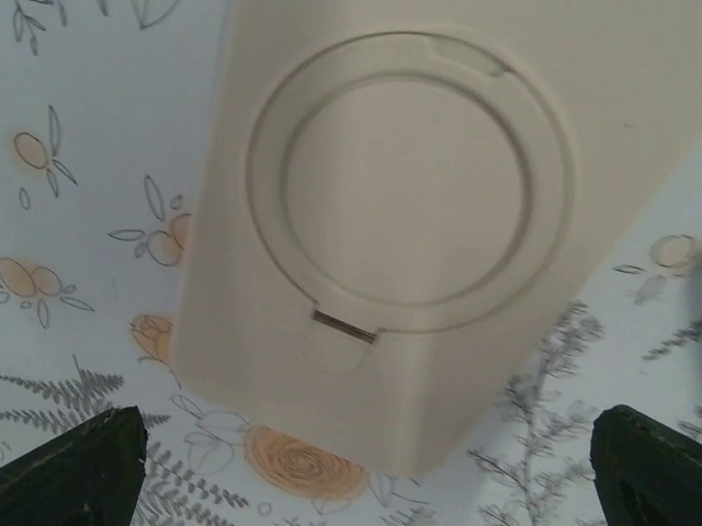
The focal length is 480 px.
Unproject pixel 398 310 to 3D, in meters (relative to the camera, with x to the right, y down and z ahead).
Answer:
(0.010, 0.010, 0.096)

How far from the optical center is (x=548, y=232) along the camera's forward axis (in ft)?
0.268

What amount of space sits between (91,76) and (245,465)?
0.122 metres

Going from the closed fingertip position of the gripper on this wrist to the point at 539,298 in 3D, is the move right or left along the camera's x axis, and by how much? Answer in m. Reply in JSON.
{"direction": "right", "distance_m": 0.032}

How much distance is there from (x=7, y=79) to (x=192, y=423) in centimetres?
10.6

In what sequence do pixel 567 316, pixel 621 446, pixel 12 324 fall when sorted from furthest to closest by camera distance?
1. pixel 12 324
2. pixel 567 316
3. pixel 621 446

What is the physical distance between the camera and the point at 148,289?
4.93 inches

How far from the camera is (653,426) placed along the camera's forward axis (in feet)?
0.252

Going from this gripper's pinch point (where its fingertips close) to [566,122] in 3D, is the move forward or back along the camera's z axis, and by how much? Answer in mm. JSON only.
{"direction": "back", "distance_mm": 23}

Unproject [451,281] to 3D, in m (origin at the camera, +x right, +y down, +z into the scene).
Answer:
(0.019, 0.003, 0.090)

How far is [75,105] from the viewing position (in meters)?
0.102

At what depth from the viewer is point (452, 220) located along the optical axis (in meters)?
0.084

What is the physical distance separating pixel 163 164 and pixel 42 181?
0.034m

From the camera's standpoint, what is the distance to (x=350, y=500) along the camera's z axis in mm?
155

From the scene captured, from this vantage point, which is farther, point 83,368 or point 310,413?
point 83,368

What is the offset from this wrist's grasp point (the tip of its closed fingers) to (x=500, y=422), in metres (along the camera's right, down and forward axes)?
(0.036, 0.008, 0.029)

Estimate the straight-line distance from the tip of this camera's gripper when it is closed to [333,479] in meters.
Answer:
0.066

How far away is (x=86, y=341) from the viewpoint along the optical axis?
0.141 m

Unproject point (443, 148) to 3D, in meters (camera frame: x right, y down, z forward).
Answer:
(0.015, -0.019, 0.078)

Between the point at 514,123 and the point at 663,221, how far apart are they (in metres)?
0.040

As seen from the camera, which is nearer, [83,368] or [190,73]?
[190,73]

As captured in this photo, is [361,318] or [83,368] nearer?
[361,318]

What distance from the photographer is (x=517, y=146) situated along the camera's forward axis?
0.076 m

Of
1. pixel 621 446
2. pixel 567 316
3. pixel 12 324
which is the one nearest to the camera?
pixel 621 446

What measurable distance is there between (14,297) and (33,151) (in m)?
0.051

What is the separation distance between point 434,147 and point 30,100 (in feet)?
0.291

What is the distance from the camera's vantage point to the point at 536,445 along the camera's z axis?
0.126 meters
